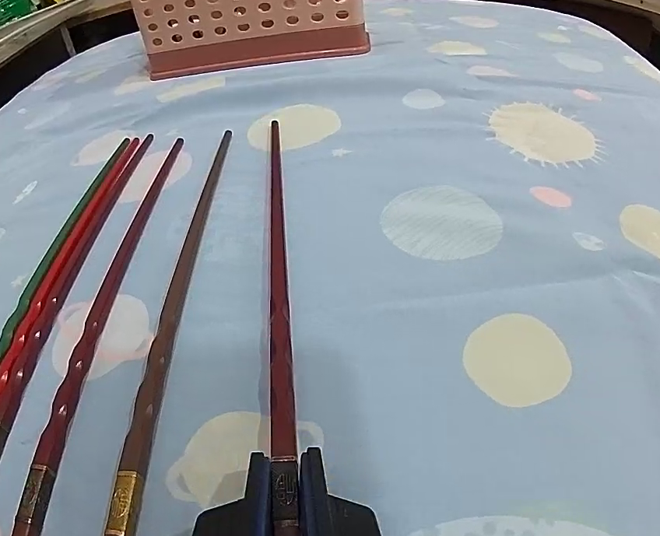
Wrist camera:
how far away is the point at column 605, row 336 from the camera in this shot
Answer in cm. 14.4cm
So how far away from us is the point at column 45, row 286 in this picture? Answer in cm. 18.7cm
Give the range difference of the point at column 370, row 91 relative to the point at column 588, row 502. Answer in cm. 18.3cm
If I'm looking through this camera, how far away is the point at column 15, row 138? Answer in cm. 34.2cm
